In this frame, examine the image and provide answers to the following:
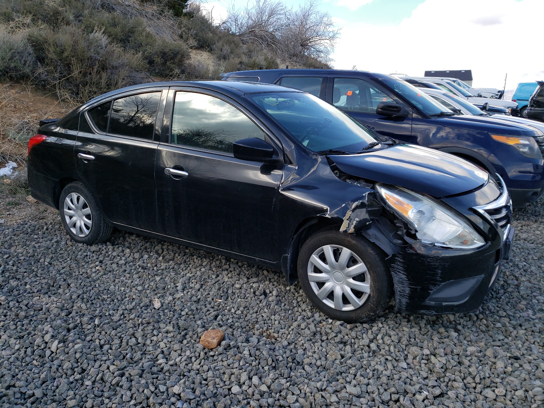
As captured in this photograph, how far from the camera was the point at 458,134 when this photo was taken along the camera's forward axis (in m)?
5.58

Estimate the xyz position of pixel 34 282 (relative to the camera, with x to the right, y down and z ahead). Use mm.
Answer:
(-2174, 720, 3820)

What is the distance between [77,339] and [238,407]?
1.35 m

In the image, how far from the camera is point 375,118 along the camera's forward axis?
241 inches

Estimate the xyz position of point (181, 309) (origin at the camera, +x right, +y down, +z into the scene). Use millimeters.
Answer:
(-747, 867, 3432)

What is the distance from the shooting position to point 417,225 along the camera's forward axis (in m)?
2.90

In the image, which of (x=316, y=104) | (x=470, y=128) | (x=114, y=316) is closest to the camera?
(x=114, y=316)

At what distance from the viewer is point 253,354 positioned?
2865 mm

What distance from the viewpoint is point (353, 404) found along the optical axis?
7.99 feet

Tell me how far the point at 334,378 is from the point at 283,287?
47.5 inches

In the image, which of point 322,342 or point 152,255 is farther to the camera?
point 152,255

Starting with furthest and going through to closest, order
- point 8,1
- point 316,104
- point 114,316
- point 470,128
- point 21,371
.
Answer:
point 8,1
point 470,128
point 316,104
point 114,316
point 21,371

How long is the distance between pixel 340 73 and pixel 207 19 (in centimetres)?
1850

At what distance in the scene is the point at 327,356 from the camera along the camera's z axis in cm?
287

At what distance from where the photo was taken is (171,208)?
385 centimetres

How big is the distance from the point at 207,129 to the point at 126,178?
1.00 metres

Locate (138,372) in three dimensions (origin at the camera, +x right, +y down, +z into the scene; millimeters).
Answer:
(-849, 1069, 2652)

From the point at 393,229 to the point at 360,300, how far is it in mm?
584

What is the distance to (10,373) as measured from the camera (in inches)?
104

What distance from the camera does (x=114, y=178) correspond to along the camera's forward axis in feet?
13.6

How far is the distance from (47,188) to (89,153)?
0.91m

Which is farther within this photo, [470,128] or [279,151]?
[470,128]

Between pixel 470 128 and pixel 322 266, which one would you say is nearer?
pixel 322 266
